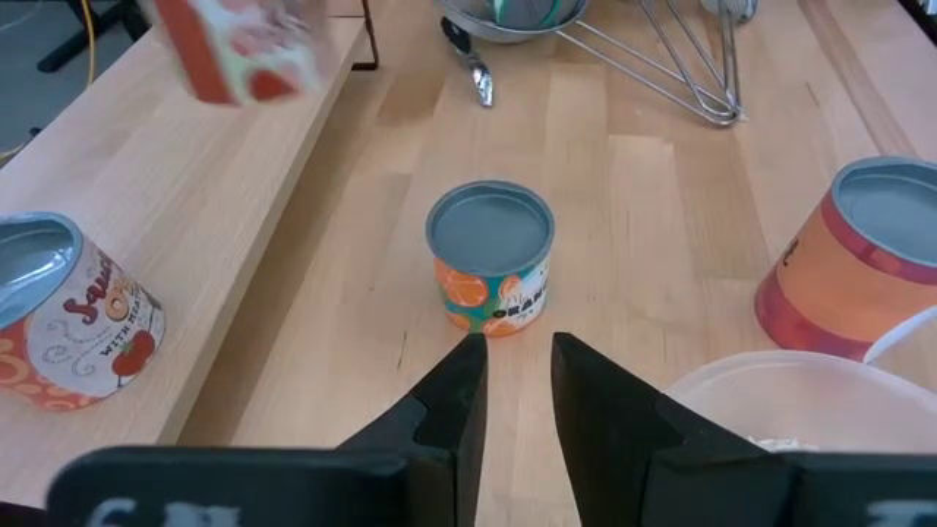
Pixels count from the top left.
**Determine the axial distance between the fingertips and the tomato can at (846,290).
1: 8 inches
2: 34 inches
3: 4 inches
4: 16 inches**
3

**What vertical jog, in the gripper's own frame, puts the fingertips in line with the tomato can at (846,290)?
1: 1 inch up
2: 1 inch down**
2

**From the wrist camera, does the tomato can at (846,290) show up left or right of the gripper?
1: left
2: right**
2

